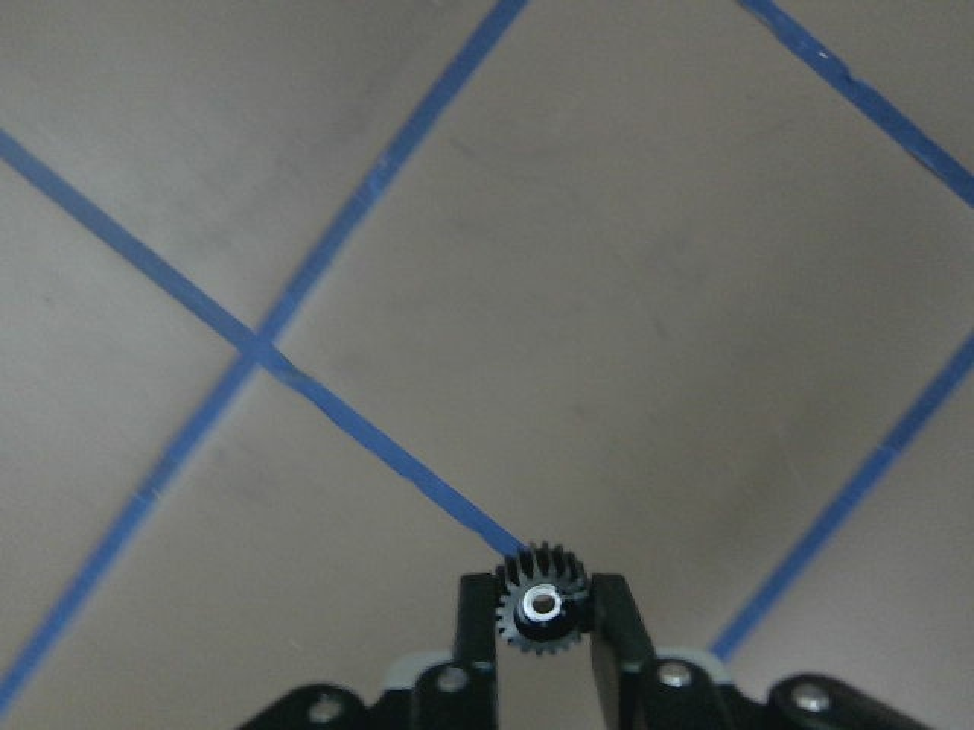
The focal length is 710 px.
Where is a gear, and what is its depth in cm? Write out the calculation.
Position in the image: (542, 581)
Opposite edges: (542, 545), (542, 653)
Size in the image = 653 − 545 = 108 px
Actual size ≈ 2.2 cm
Depth = focal length × actual size / size in the image = 710 × 2.2 / 108 = 14.5 cm
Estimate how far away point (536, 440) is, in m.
0.306
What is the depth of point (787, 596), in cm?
31.1
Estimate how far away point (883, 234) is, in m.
0.293
